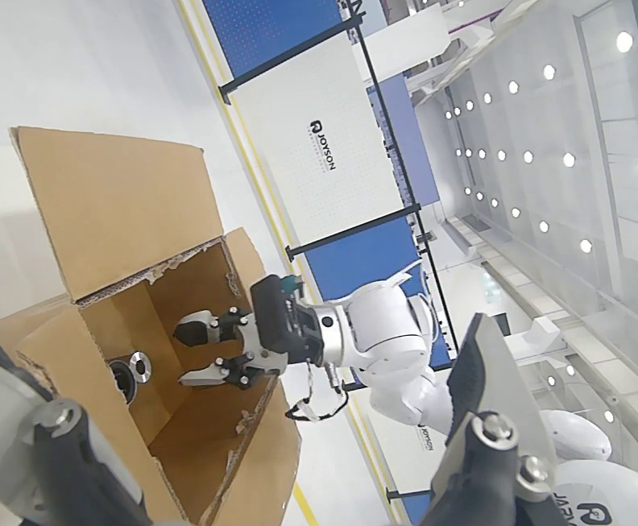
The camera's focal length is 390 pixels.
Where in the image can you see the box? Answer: [118, 212]
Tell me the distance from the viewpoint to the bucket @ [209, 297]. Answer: This photo doesn't show any bucket.
